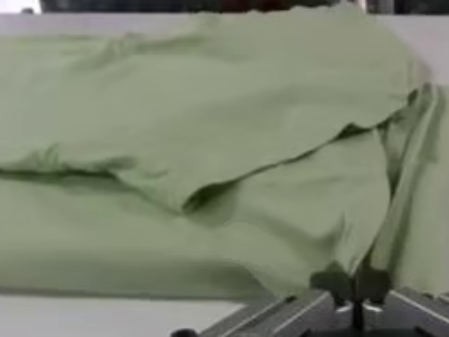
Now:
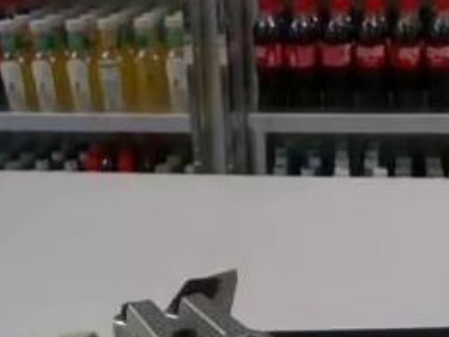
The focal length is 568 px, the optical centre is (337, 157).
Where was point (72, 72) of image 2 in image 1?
out of view
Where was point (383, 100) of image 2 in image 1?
out of view
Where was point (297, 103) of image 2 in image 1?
out of view
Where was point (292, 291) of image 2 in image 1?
out of view
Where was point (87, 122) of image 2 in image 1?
out of view
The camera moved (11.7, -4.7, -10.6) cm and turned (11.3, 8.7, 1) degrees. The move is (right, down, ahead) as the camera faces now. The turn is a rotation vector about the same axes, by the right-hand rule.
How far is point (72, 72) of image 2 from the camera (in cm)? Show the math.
In image 1: out of view, so can't triangulate
Depth by eye: about 118.7 cm
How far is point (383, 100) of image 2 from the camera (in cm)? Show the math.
In image 1: out of view, so can't triangulate
Depth by eye: about 118.8 cm
